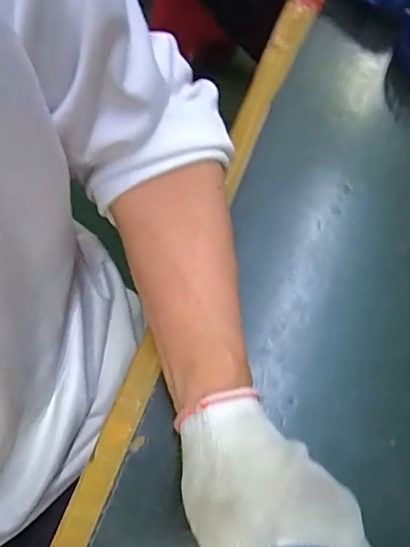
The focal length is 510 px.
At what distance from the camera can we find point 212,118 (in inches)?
12.46

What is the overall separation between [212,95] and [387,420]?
226mm

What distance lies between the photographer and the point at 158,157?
29.5cm

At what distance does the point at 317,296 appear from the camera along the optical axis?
1.113ft

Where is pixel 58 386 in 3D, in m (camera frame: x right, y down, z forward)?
(-0.112, 0.089, 0.378)

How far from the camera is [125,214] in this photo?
306 mm

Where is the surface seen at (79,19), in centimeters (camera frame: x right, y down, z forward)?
(-5.6, -10.9, 23.7)

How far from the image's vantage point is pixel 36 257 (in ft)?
0.925

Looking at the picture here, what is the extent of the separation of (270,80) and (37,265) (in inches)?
8.82

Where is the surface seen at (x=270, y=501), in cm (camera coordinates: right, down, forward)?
(2.9, 10.2, 21.5)

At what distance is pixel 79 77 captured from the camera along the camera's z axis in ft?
0.811

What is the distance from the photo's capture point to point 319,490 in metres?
0.223

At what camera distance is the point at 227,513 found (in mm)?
208

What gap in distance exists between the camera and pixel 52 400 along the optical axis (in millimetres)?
377

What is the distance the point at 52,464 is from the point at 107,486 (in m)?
0.127

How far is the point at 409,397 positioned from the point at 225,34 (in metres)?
0.718

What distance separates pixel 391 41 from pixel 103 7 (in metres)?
0.269

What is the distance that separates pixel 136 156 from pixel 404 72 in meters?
0.223
